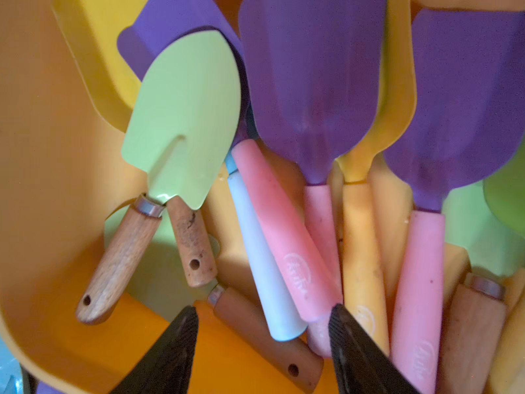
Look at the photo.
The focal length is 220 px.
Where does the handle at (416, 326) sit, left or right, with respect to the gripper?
right
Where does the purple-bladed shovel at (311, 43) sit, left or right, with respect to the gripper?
right
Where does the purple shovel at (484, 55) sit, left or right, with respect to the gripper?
right
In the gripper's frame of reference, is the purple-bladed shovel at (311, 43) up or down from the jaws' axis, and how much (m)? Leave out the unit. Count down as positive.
-0.102
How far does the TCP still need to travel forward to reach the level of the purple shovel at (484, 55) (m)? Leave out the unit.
0.064
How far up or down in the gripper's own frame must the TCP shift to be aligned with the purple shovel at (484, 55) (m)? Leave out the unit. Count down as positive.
-0.096
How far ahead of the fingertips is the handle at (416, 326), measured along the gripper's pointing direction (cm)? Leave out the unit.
2.0
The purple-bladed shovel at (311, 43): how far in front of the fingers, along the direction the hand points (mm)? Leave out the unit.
75
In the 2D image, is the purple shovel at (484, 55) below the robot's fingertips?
no
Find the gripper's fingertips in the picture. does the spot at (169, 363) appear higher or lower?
lower
